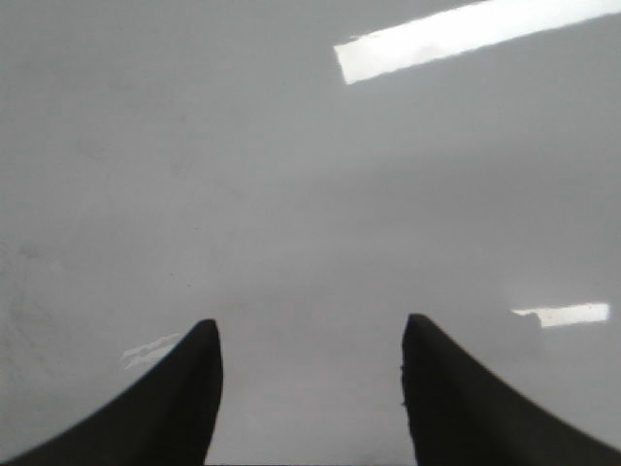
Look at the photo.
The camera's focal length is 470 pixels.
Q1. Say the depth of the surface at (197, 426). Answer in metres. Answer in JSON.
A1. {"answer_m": 0.092}

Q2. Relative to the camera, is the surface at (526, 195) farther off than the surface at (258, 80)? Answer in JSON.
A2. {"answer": false}

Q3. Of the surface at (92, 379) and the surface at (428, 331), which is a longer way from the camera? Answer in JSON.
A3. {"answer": "surface at (92, 379)"}

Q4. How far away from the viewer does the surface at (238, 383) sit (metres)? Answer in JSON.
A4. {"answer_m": 0.284}

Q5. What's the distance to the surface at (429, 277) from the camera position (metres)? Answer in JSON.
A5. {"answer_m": 0.256}

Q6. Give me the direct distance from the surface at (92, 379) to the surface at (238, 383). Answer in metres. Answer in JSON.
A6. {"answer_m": 0.101}

